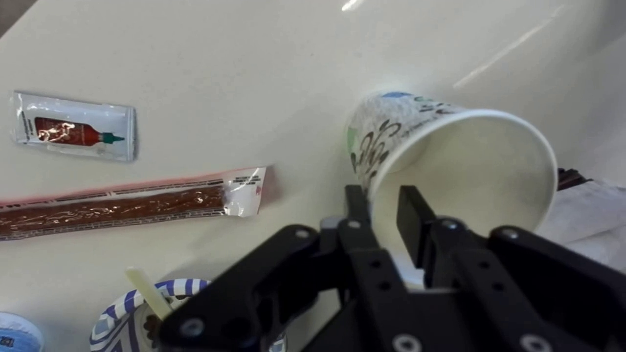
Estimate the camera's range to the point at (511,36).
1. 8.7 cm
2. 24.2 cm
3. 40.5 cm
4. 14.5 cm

2

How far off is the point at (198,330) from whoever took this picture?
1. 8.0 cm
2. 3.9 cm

1

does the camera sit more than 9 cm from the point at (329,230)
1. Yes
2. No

1

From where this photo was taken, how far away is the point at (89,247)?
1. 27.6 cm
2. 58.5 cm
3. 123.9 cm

1

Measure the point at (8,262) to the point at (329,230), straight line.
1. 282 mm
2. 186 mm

1

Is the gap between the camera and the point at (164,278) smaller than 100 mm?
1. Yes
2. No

2

